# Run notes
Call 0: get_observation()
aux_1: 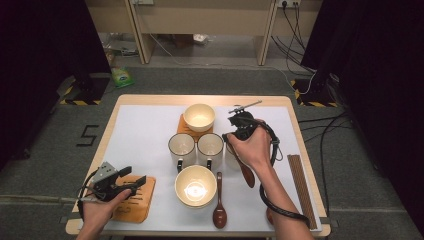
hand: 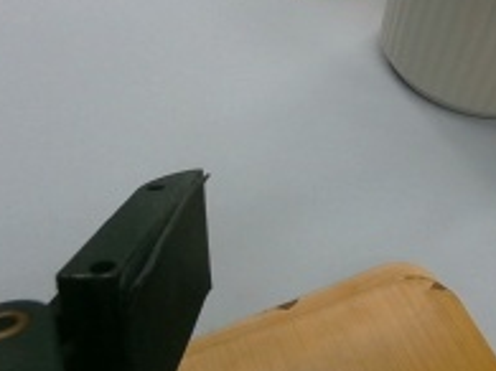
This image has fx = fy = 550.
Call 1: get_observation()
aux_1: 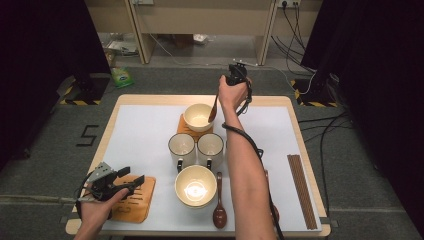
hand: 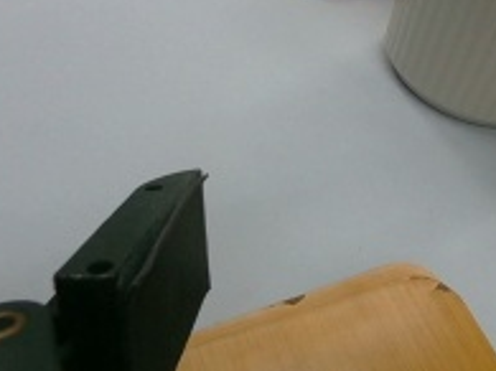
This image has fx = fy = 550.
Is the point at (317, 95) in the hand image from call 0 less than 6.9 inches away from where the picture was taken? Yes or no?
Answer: no
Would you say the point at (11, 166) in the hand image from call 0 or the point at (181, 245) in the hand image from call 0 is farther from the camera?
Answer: point at (11, 166) in the hand image from call 0
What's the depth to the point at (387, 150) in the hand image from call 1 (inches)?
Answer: 8.0
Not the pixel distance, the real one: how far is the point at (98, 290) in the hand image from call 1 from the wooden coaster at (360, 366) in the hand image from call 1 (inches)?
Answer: 3.5
